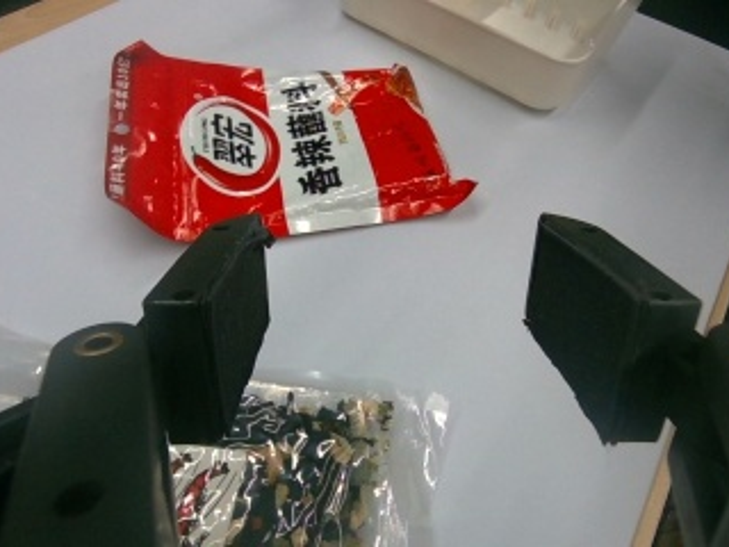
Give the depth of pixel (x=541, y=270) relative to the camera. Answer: About 102 mm from the camera.
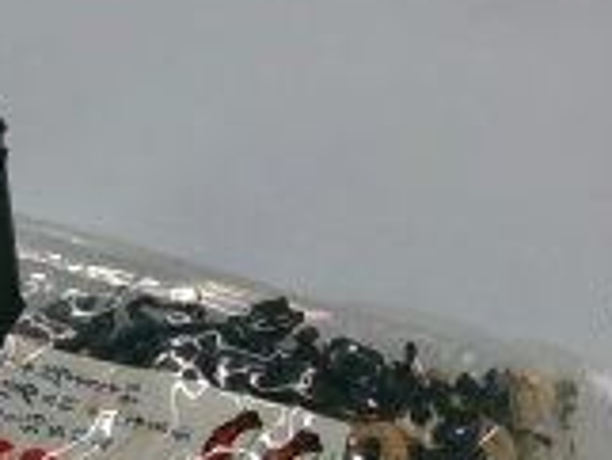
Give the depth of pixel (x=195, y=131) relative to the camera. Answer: About 281 mm from the camera.
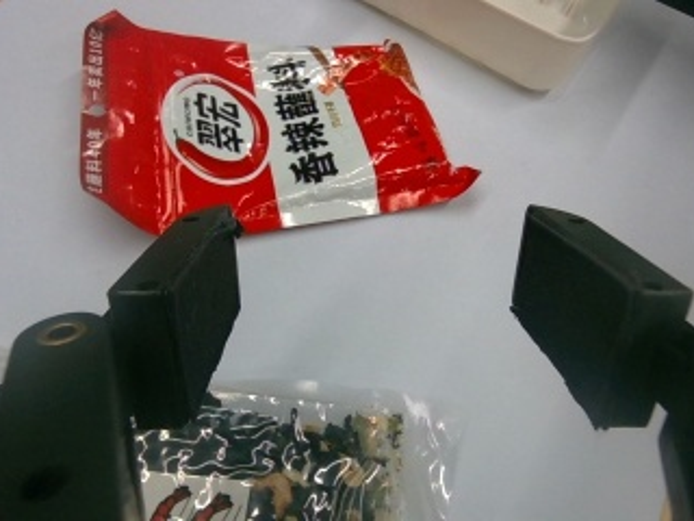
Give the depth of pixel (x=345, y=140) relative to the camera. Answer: About 288 mm from the camera.
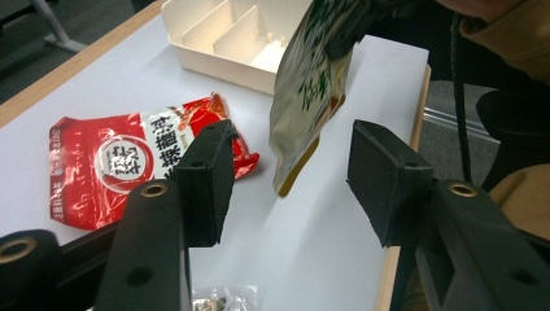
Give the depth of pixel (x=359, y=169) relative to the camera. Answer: About 100 mm from the camera.
